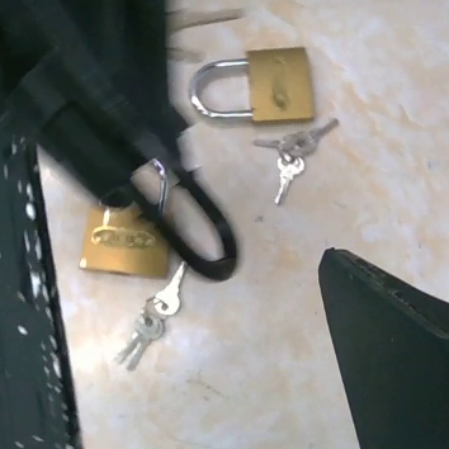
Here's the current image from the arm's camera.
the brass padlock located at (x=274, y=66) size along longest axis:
10.1 centimetres
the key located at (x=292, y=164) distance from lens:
44.2 centimetres
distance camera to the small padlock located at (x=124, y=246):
41.8 centimetres
